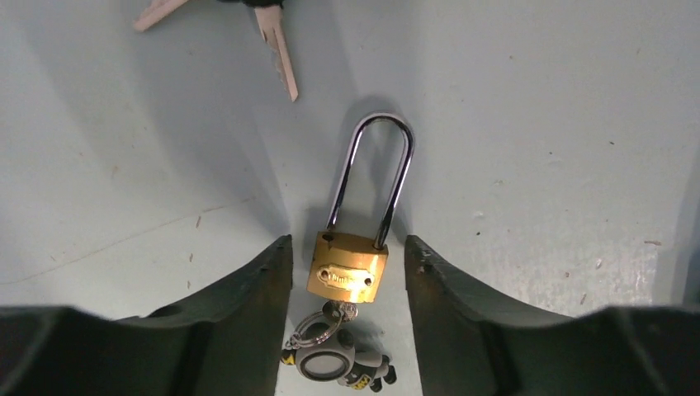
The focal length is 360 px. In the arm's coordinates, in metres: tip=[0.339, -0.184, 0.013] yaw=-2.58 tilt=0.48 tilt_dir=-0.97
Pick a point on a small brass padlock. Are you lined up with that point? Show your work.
Small brass padlock: pixel (351, 256)
Spot straight below the gripper: (348, 243)
Gap right in the image ≈ 0.001 m
Gap up in the image ≈ 0.004 m
Image right, in the arm's axes = (cos(yaw), sin(yaw)) = (cos(-2.58), sin(-2.58)) = (-0.846, -0.533)
Image up, in the arm's axes = (-sin(yaw), cos(yaw)) = (0.533, -0.846)
Move = gap right × image right + gap up × image up = 0.001 × (-0.846, -0.533) + 0.004 × (0.533, -0.846) = (0.001, -0.004) m
Goal = tip + move = (0.339, -0.184) + (0.001, -0.004) = (0.340, -0.188) m
Distance to move = √(0.001² + (-0.004)²) = 0.004 m
Lined up (within 0.02 m)? 0.004 < 0.02, so yes
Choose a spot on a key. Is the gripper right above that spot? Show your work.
Key: pixel (273, 32)
Spot straight below the gripper: (348, 243)
Gap right in the image ≈ -0.024 m
Gap up in the image ≈ 0.081 m
Image right, in the arm's axes = (cos(yaw), sin(yaw)) = (cos(-2.58), sin(-2.58)) = (-0.846, -0.533)
Image up, in the arm's axes = (-sin(yaw), cos(yaw)) = (0.533, -0.846)
Move = gap right × image right + gap up × image up = -0.024 × (-0.846, -0.533) + 0.081 × (0.533, -0.846) = (0.063, -0.056) m
Goal = tip + move = (0.339, -0.184) + (0.063, -0.056) = (0.402, -0.240) m
Distance to move = √(0.063² + (-0.056)²) = 0.084 m
Lined up (within 0.02 m)? 0.084 ≥ 0.02, so no
